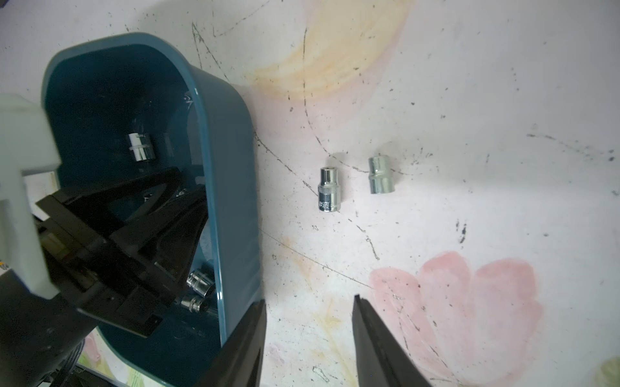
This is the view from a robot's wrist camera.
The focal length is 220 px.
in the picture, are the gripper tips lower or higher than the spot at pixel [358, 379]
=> In the picture, the gripper tips appear higher than the spot at pixel [358, 379].
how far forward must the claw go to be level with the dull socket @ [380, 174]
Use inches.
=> The approach depth from the fingertips to the dull socket @ [380, 174] is about 2.7in.
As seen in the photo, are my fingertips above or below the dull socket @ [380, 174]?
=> The fingertips appear below the dull socket @ [380, 174] in the photo.
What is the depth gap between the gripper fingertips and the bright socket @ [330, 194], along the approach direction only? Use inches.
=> The gripper's remaining advance to be level with the bright socket @ [330, 194] is 2.9in.
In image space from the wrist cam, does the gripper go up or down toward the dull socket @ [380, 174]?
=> In the camera picture, the jaws need to travel toward the dull socket @ [380, 174] by going up.
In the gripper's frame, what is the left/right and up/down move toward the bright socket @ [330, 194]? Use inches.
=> Getting the TCP in line with the bright socket @ [330, 194] takes 0.6in to the right and 0.6in up.
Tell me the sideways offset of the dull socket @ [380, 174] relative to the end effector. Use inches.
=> In the left-right direction, the dull socket @ [380, 174] is displaced from the claw by 1.8in to the right.
